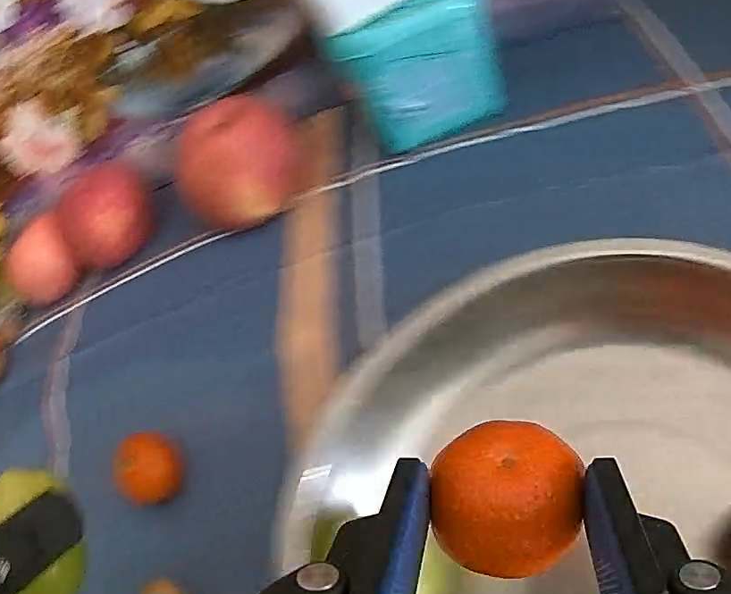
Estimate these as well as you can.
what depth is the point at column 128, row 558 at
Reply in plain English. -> I'd estimate 9.8 inches.
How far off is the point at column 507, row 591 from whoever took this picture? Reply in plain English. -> That's 6.7 inches.
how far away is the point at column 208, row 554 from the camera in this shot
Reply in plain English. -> It's 9.0 inches away.
